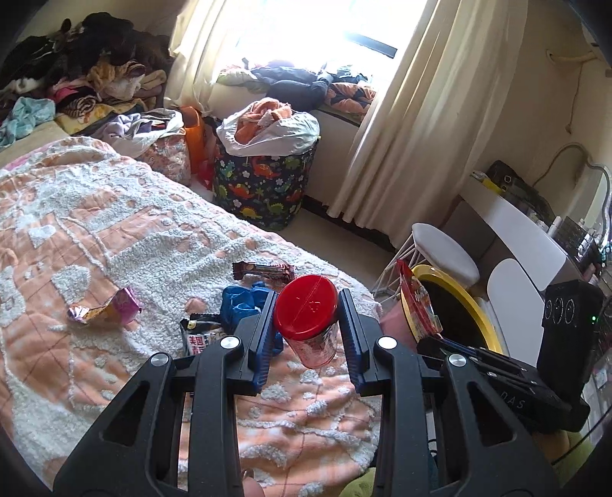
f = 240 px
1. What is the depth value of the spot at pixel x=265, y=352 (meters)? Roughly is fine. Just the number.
0.08
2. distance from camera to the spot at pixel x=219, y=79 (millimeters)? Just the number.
1232
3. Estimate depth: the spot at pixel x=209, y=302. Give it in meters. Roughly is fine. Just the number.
0.22
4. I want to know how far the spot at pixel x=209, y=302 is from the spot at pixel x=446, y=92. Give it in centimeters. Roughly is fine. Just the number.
139
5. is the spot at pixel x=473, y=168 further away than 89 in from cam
no
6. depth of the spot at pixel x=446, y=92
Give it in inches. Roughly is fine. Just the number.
35
